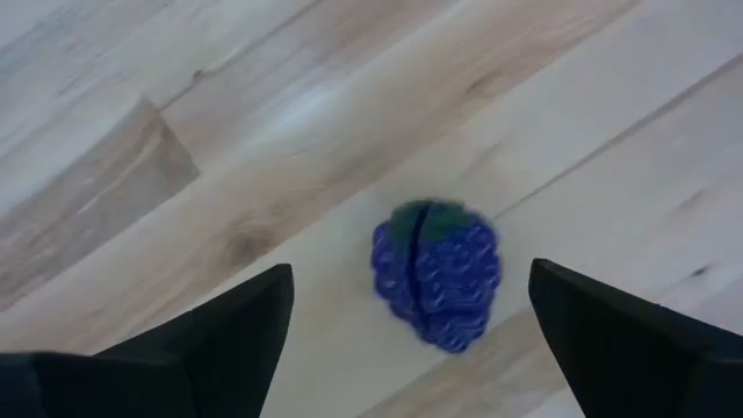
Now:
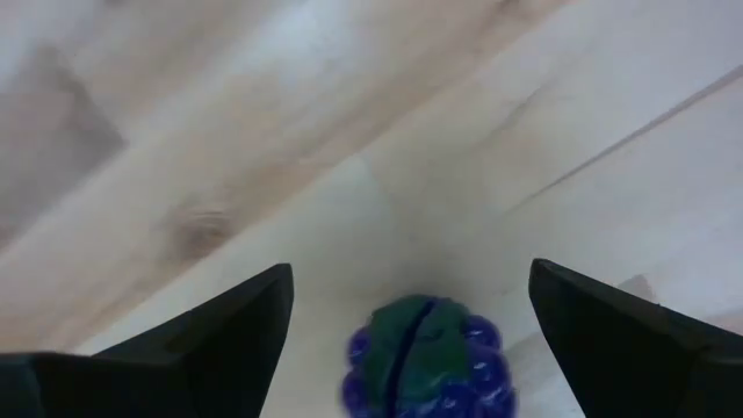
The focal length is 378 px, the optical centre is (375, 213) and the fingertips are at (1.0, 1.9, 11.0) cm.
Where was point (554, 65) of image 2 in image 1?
[508, 127]
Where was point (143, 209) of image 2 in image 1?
[207, 223]
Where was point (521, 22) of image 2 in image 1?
[484, 100]
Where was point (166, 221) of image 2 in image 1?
[224, 232]
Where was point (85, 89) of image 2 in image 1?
[174, 134]
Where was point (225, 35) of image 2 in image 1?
[280, 100]
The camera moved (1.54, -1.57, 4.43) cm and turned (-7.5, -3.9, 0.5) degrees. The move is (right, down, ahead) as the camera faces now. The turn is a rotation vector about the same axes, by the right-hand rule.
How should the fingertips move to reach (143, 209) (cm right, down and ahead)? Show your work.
Match in image 1: (207, 223)
Lens distortion: small
Corrected for the turn = (207, 223) rotated by (7.5, 3.9, -0.5) degrees = (236, 175)
Disparity in x = 236 - 143 = 93 px
Pixels from centre = 236 - 375 = -139 px
Depth = (focal length * move right - pixels from centre * move ahead) / disparity = (378 * 1.54 - (-139) * 4.43) / 93 = (582.12 - (-615.77)) / 93 = 1197.89 / 93 = 12.9 cm
Right of the camera = (x - centre x) * depth / focal length = (143 - 375) * 12.9 / 378 = -7.9 cm
Down from the camera = (y - centre y) * depth / focal length = (209 - 213) * 12.9 / 378 = -0.1 cm
From the fingertips = (right, down, depth) - fingertips = (-7.9, -0.1, 12.9) - (1.0, 1.9, 11.0) = (-8.9, -2.0, 1.9) cm
Between the fingers? no
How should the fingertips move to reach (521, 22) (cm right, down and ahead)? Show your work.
Match in image 1: (484, 100)
Lens distortion: small
Corrected for the turn = (484, 100) rotated by (7.5, 3.9, -0.5) degrees = (518, 39)
Disparity in y = 39 - 22 = 17 px
Pixels from centre = 39 - 213 = -174 px
Depth = (focal length * move down - pixels from centre * move ahead) / disparity = (378 * (-1.57) - (-174) * 4.43) / 17 = (-593.46 - (-770.82)) / 17 = 177.36 / 17 = 10.4 cm
Right of the camera = (x - centre x) * depth / focal length = (521 - 375) * 10.4 / 378 = 4.0 cm
Down from the camera = (y - centre y) * depth / focal length = (22 - 213) * 10.4 / 378 = -5.3 cm
From the fingertips = (right, down, depth) - fingertips = (4.0, -5.3, 10.4) - (1.0, 1.9, 11.0) = (3.0, -7.2, -0.6) cm
Between the fingers? no
